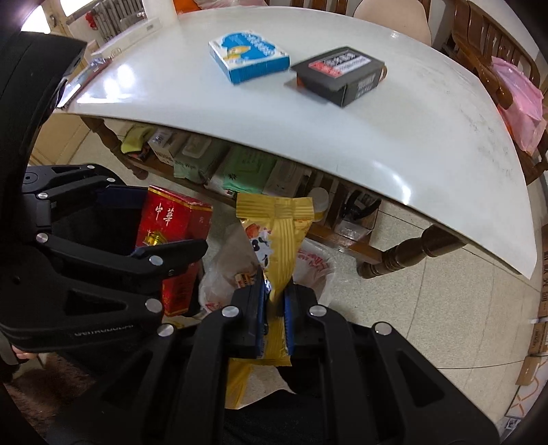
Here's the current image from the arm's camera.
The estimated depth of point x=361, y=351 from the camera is 6.1 cm.
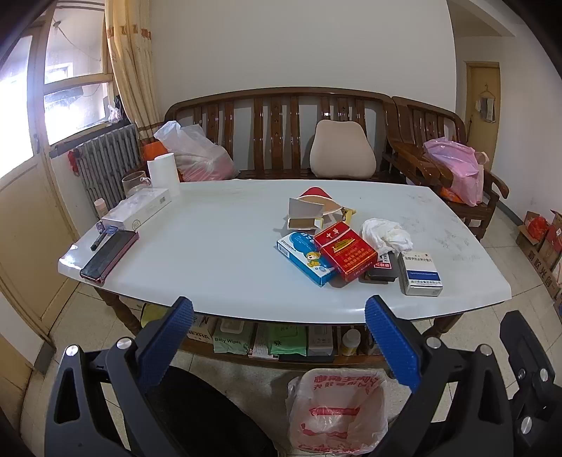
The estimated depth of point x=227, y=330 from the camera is 53.9 cm.
